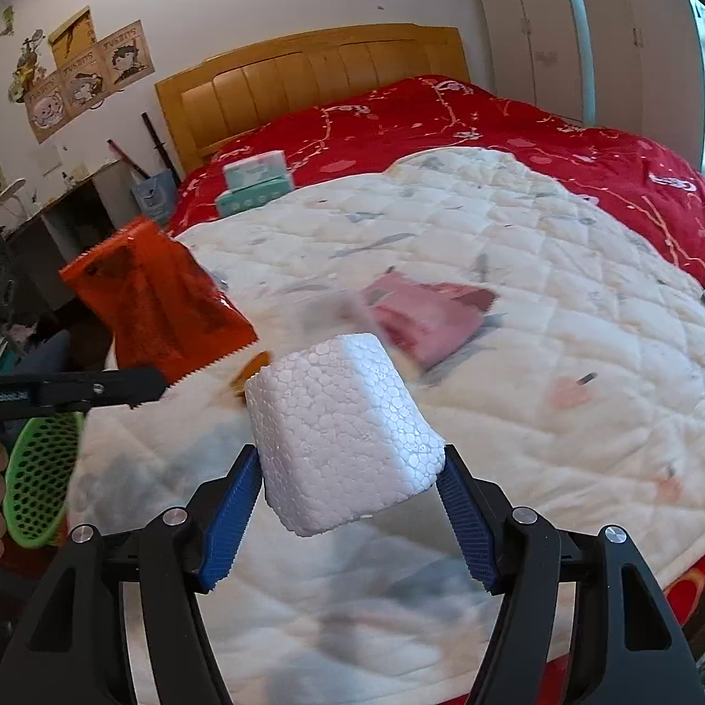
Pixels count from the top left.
1. Looking at the white styrofoam block, how wide is it?
A. 3.2 cm B. 5.7 cm
B. 5.7 cm
2. What's the camera depth reading for the pink wrapper?
A. 22.8 cm B. 6.0 cm C. 11.7 cm
A. 22.8 cm
3. Tell me how far into the scene the white styrofoam block sits, measured from the camera.
A. 10.4 cm B. 20.8 cm
A. 10.4 cm
